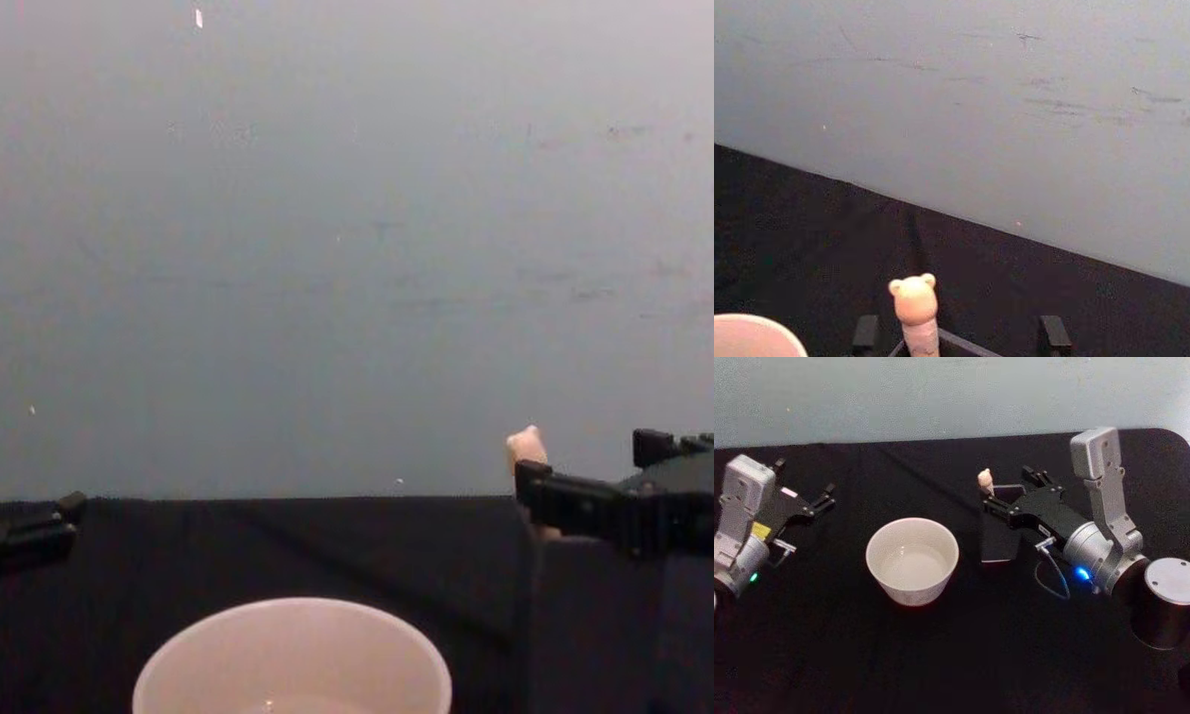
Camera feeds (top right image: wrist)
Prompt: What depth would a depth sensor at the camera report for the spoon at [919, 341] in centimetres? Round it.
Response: Roughly 18 cm.

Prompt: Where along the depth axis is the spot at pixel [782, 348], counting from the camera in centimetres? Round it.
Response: The depth is 26 cm.

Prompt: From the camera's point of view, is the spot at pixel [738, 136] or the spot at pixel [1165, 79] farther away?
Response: The spot at pixel [738, 136] sits farther back.

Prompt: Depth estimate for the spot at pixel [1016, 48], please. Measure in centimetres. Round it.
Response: 42 cm from the camera.

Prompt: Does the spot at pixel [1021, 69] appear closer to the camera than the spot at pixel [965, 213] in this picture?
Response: yes

